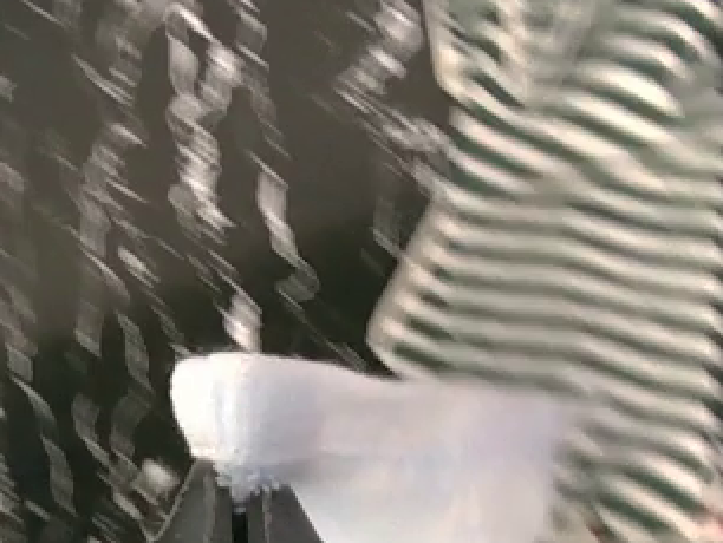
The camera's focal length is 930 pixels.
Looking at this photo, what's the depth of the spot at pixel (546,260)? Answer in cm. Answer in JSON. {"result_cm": 48.1}
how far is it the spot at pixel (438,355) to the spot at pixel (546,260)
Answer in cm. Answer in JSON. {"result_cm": 7.3}
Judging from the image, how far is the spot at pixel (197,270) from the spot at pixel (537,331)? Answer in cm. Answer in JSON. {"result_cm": 19.9}
